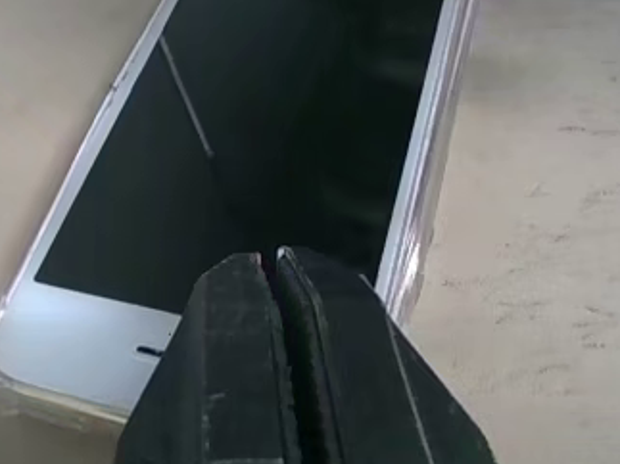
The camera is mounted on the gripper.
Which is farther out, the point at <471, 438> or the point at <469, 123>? the point at <469, 123>
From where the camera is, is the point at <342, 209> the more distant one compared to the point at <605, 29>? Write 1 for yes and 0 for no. 0
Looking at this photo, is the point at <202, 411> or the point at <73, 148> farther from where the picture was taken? the point at <73, 148>
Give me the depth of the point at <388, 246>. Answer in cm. 12.0 cm
